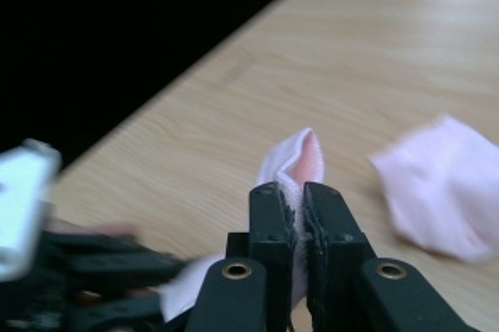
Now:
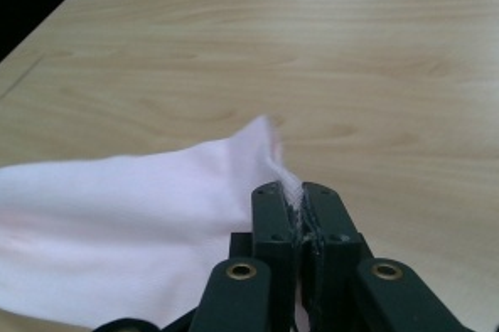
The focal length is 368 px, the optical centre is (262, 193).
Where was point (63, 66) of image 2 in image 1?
[281, 69]
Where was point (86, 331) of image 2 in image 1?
hidden
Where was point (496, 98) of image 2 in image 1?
out of view
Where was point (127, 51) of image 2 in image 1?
[350, 64]
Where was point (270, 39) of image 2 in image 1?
out of view
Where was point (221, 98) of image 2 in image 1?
[472, 120]
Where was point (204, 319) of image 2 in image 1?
on the gripper
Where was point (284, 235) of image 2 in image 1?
on the gripper
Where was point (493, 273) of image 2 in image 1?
out of view
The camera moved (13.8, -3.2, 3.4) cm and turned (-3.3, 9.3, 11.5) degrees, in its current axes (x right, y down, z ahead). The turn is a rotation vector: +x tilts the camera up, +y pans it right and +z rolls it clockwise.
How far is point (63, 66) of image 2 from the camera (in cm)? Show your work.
Match in image 1: (281, 69)
Lens distortion: small
With the camera's turn undone = (281, 69) rotated by (3.3, -9.3, -11.5) degrees = (193, 48)
Shift in x = 193 − 63 = 130 px
Pixels from centre = 193 − 262 = -69 px
Depth = (focal length × move right − pixels from centre × move ahead) / shift = (368 × 13.8 − (-69) × 3.4) / 130 = (5078.4 − (-234.6)) / 130 = 5313 / 130 = 40.9 cm
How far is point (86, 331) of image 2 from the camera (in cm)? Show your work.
Match in image 1: hidden, so can't triangulate
Estimated depth ≈ 20.7 cm
